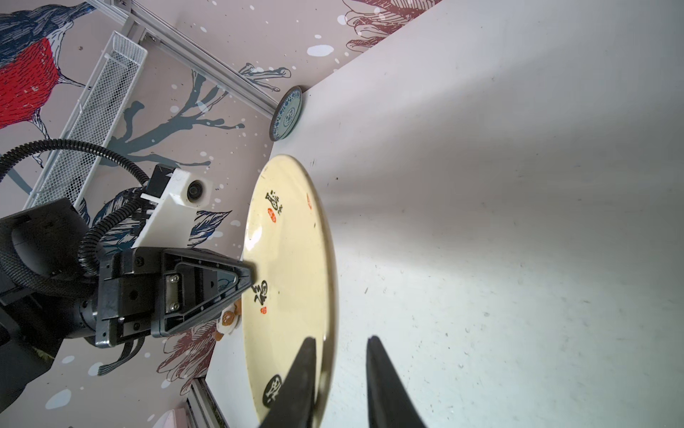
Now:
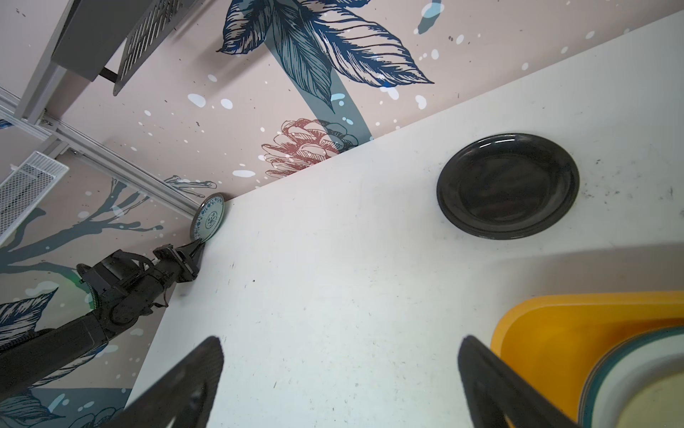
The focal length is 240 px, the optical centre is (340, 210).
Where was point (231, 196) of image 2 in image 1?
[307, 87]
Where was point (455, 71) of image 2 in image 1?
out of view
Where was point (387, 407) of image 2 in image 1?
[544, 356]
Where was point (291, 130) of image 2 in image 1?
out of view
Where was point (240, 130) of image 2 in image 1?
out of view
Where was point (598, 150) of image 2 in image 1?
out of view
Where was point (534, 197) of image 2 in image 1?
out of view
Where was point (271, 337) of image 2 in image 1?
[360, 240]
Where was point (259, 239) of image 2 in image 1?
[341, 131]
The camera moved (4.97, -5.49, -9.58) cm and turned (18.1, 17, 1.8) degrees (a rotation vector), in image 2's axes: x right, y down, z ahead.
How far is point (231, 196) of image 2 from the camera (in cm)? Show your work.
Same point in image 1: (307, 87)
Lens distortion: small, but non-square pixels can throw off triangulation
Depth ≈ 74.5 cm
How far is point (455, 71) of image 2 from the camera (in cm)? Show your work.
Same point in image 1: out of view, so can't triangulate
Depth ≈ 40.9 cm
